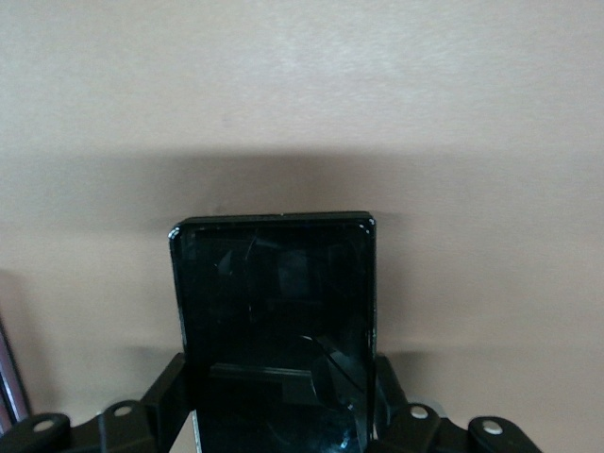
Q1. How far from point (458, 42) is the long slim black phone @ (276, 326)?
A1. 112 mm.

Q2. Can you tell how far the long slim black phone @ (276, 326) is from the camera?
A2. 130 mm.

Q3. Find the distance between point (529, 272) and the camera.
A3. 137 mm.

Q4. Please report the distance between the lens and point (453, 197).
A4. 130 mm.

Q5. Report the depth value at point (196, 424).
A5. 141 mm.

